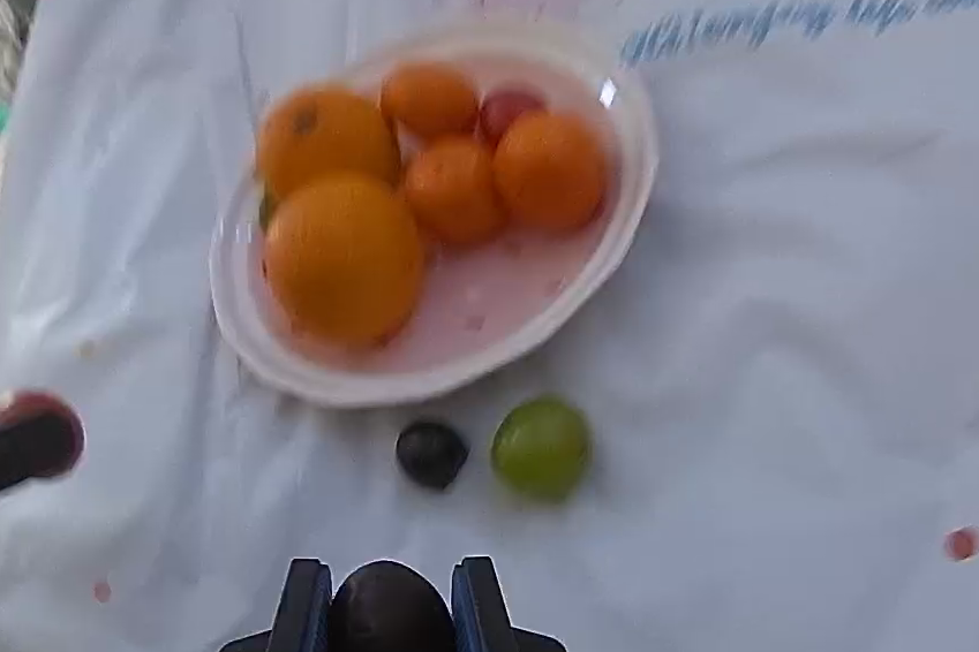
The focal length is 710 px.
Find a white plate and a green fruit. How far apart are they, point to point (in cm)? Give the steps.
White plate: pixel (492, 303), depth ≈ 26.7 cm
Green fruit: pixel (544, 438), depth ≈ 21.4 cm
Gap in the image plane ≈ 4.9 cm
Depth gap = 26.7 - 21.4 = 5.3 cm
Distance = sqrt(gap in the image plane^2 + depth gap^2) = sqrt(4.9^2 + 5.3^2) = 7.2 cm
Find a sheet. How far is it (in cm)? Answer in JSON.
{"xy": [954, 370], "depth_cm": 16.4}
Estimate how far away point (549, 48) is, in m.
0.280
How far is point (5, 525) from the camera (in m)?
0.325
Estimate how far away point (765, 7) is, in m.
0.238
